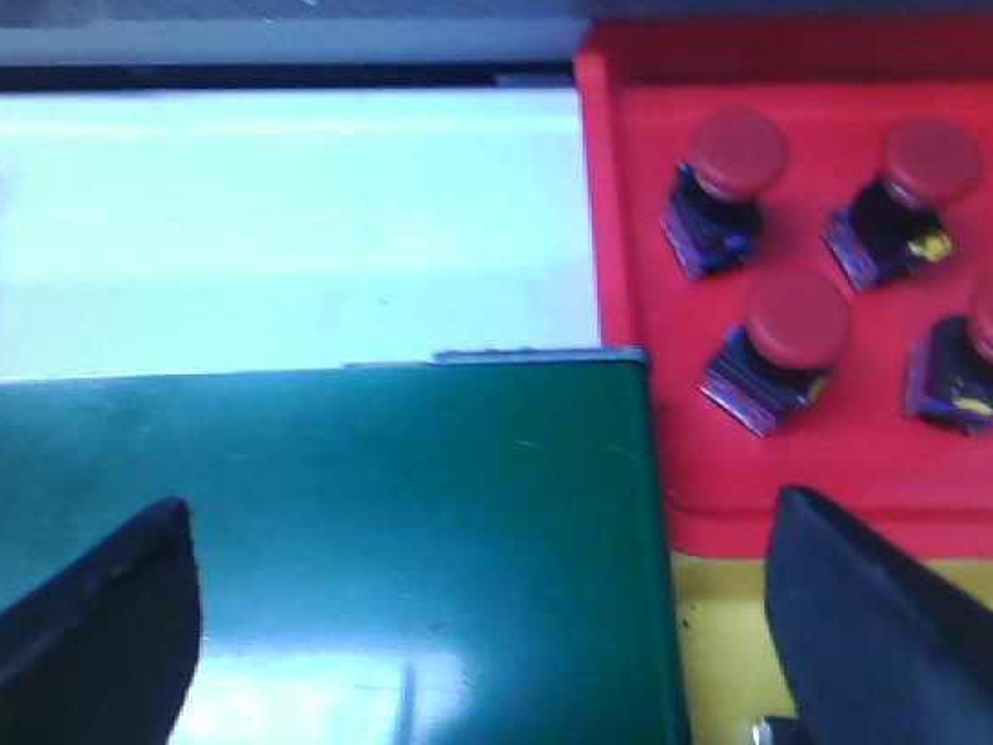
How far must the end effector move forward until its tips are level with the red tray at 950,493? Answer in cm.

22.0

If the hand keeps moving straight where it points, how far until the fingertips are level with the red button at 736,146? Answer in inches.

9.8

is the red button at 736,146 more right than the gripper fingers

Yes.

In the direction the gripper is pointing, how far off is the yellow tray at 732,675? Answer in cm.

17.2

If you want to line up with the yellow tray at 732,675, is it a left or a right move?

right

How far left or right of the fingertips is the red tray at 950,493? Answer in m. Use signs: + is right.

0.186

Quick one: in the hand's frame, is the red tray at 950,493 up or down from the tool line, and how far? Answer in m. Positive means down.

0.124

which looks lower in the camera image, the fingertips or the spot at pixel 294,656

The spot at pixel 294,656.

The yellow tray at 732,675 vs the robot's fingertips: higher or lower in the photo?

Lower.

